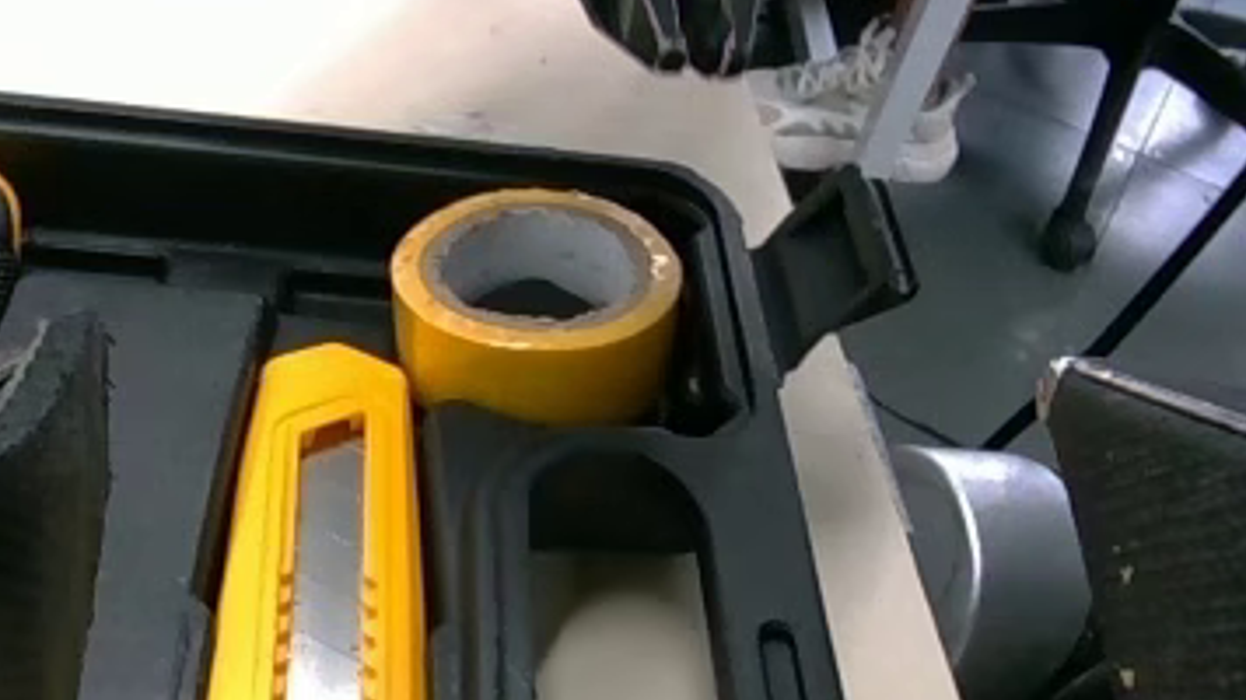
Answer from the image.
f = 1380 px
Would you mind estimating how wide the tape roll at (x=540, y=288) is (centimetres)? 4.3 centimetres
